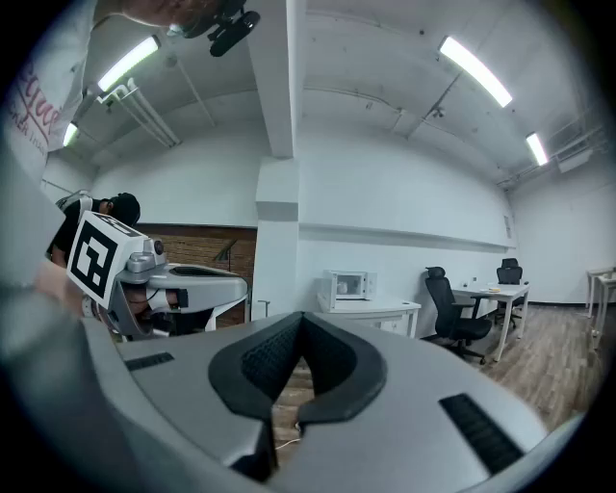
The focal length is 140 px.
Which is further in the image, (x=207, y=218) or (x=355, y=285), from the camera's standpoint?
(x=207, y=218)

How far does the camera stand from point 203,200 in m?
1.50

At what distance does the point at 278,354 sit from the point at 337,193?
1.62m

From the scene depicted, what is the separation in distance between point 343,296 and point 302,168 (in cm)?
141.5

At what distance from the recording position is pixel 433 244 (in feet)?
5.44

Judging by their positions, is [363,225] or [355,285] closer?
[355,285]

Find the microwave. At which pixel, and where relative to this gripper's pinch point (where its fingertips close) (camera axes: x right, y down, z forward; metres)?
(347, 285), offset (0.387, 0.352, 1.183)

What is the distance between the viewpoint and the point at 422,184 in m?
1.62

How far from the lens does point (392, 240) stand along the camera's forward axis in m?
1.64

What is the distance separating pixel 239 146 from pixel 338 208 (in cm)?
152.2

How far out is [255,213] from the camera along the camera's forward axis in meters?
1.49

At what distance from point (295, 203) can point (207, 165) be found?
4.617 feet

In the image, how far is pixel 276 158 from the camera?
1378 mm

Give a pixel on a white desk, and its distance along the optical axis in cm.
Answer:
(375, 308), 93.7 cm

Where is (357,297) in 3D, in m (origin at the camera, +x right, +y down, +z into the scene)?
(0.449, 0.490, 1.204)

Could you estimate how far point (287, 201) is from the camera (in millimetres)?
1305

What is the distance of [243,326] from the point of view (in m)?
0.08

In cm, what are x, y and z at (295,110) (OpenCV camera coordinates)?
(-11.0, -132.2, 115.8)

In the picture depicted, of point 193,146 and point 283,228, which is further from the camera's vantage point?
point 193,146
